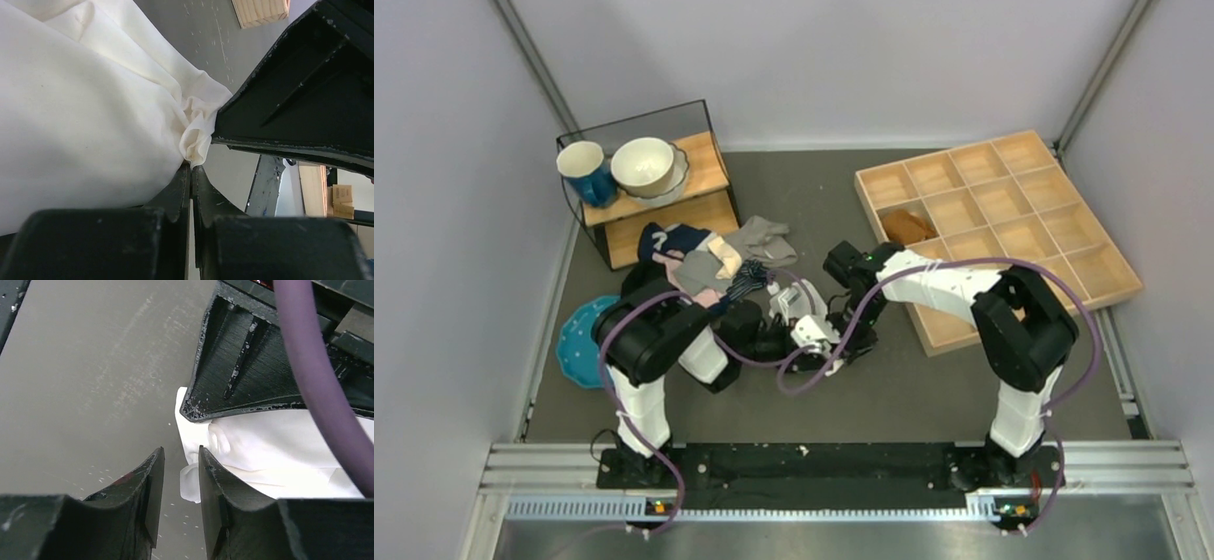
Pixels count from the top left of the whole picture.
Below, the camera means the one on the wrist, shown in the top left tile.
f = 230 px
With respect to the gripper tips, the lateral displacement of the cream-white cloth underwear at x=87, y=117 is 4.2 cm left.
